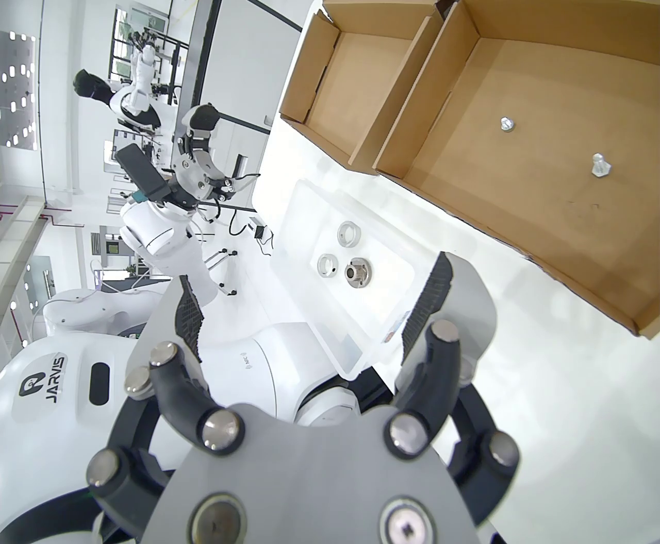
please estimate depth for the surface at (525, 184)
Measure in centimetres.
25.8

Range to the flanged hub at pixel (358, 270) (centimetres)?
43.1

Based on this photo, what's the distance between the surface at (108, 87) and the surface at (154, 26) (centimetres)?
388.7

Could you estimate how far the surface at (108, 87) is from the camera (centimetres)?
172.1

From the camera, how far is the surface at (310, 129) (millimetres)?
574

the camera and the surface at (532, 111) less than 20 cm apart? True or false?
false

